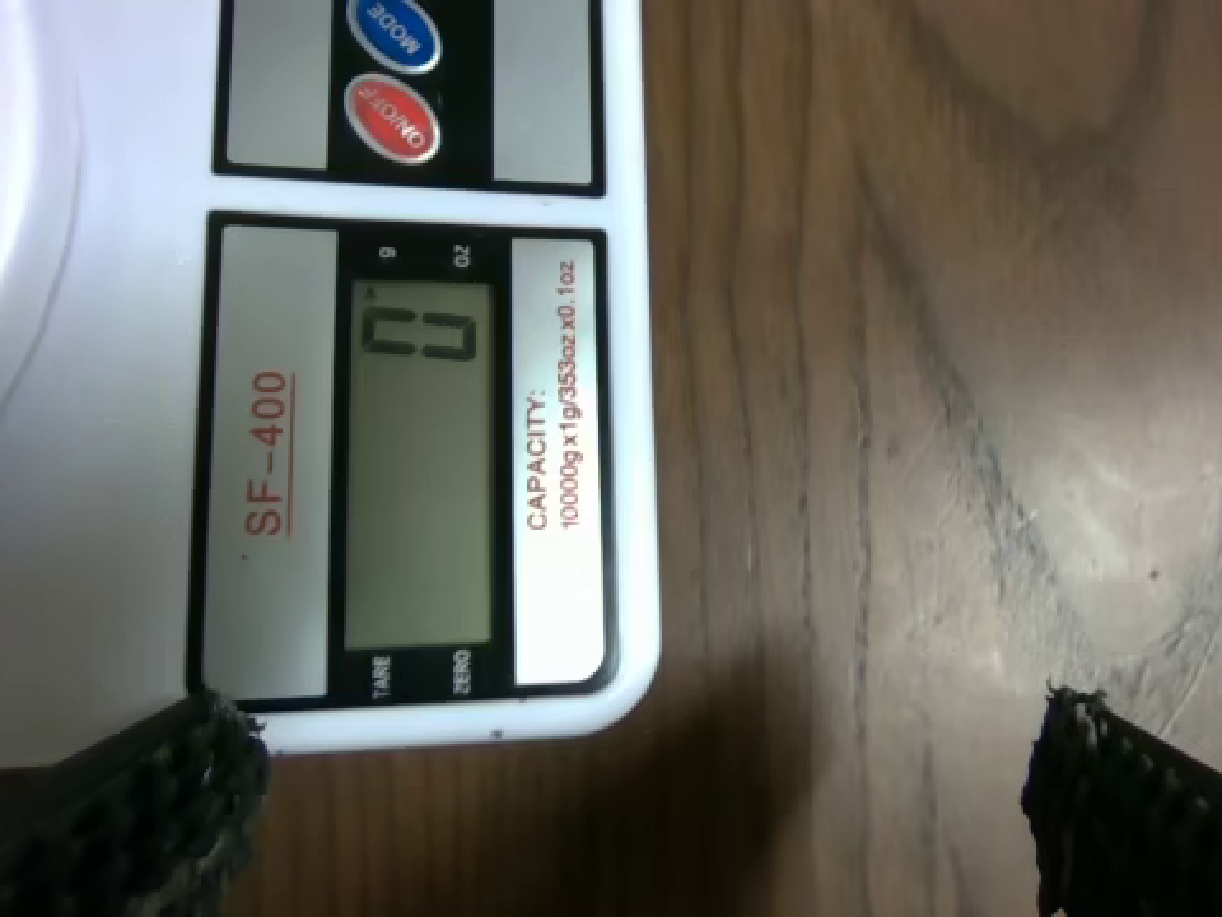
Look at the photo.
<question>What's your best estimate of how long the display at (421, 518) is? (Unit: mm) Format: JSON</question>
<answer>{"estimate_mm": 52}</answer>
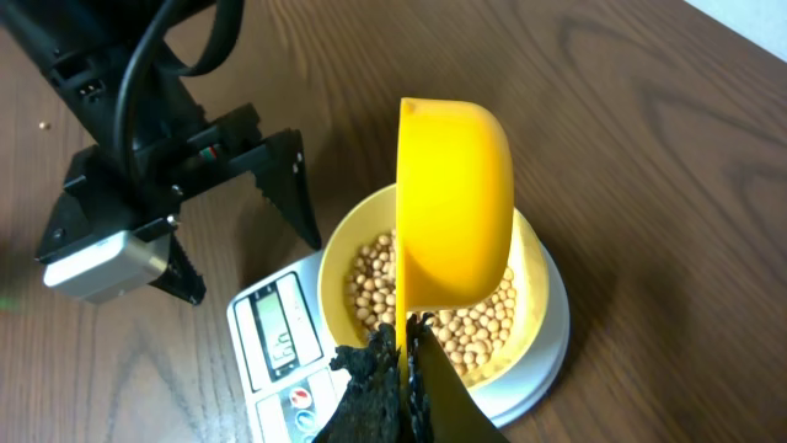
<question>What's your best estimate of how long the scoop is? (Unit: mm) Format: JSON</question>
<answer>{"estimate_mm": 53}</answer>
